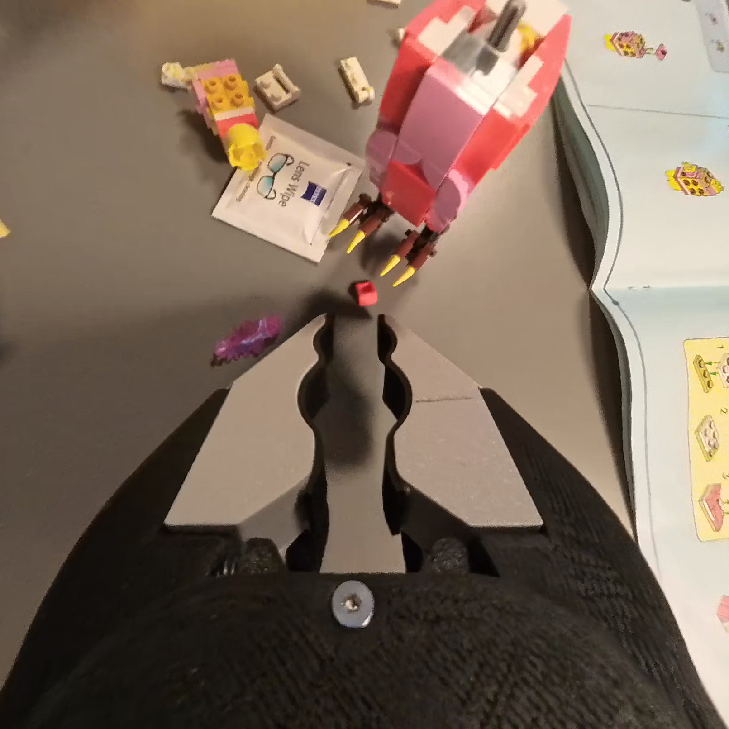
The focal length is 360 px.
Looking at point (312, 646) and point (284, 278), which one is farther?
point (284, 278)

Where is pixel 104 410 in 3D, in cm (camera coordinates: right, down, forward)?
(-9.9, 1.7, 13.7)

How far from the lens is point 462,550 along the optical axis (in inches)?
2.41

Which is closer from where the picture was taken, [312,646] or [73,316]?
[312,646]

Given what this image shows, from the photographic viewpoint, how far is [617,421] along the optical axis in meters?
0.17

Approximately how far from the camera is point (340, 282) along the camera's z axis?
0.16 meters

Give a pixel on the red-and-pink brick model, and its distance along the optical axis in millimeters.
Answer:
[463,105], 79 millimeters

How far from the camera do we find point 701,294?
0.18 meters

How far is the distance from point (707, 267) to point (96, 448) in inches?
11.26

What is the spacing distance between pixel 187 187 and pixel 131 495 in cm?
13.6

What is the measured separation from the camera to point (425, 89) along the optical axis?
0.08 metres

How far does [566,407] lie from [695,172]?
0.13 m

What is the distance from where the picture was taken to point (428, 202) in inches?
4.25

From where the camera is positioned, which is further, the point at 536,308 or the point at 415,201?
the point at 536,308

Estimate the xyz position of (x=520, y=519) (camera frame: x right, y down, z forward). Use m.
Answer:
(0.028, 0.027, 0.066)

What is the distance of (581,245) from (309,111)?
0.15 metres

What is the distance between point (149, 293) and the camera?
14.5 cm

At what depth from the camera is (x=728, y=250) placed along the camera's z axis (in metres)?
0.18
